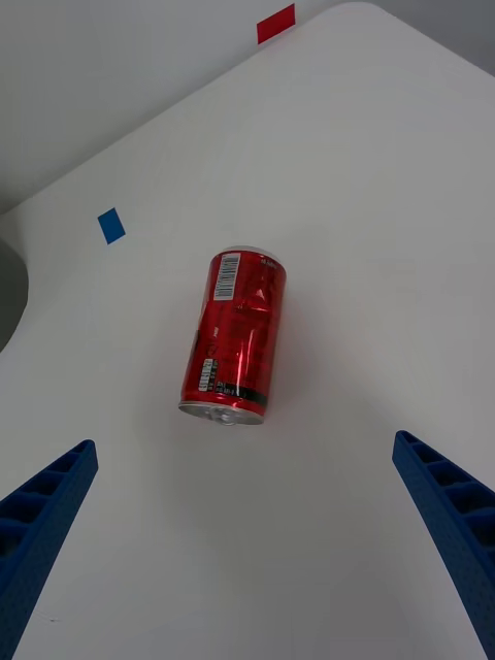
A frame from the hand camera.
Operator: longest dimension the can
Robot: 11.2 centimeters
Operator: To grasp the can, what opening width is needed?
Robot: 4.8 centimeters
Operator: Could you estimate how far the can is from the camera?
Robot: 23.4 centimeters
